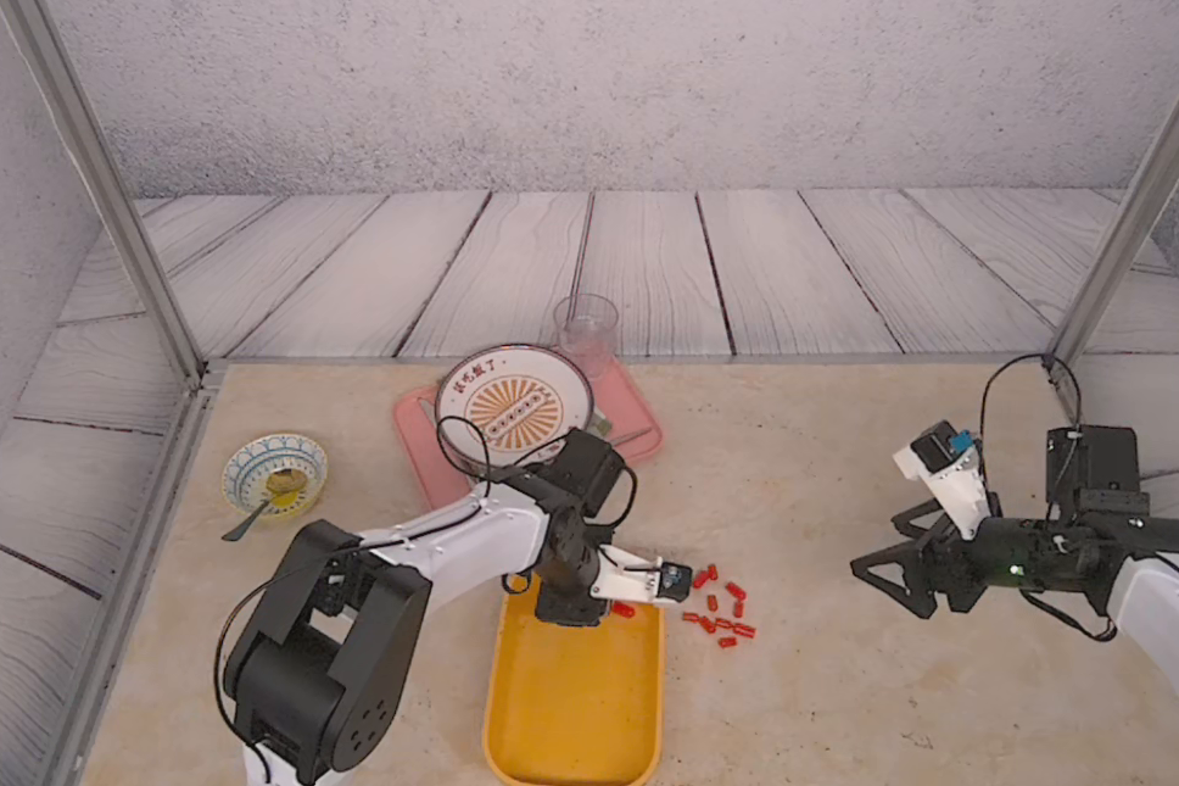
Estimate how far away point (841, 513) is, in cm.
108.2
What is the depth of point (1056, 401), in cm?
122.9
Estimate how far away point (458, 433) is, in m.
1.14
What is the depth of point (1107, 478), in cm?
67.9
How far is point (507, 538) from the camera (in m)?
0.68
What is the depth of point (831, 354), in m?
1.27
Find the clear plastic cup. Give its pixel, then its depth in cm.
(586, 324), 122.3 cm
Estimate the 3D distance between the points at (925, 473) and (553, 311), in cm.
56.2
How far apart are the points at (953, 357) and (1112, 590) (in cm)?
71.3
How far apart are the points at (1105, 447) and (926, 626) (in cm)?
36.0
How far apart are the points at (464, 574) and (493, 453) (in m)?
0.49
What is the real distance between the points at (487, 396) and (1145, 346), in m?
0.81
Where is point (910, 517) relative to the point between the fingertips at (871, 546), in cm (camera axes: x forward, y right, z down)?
0.9, 3.9, -2.6
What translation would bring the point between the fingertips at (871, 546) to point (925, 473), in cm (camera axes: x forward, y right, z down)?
-8.4, 1.7, -7.1
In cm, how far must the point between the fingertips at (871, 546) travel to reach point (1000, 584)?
12.4
